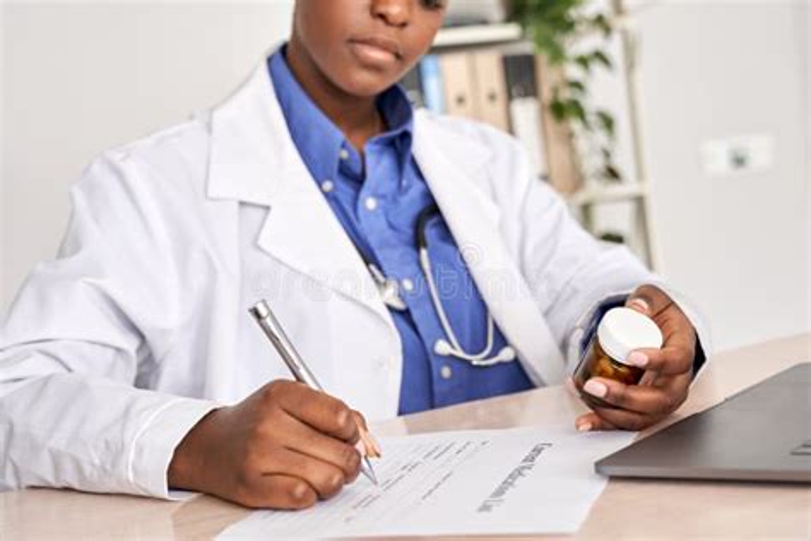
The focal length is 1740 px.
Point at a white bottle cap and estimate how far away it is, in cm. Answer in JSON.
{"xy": [627, 332], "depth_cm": 115.4}
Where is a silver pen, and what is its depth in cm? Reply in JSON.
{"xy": [296, 363], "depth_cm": 109.1}
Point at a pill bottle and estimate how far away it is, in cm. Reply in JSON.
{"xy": [616, 350], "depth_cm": 115.5}
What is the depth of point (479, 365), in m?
1.56
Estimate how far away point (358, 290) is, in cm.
148.9
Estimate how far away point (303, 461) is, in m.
1.03
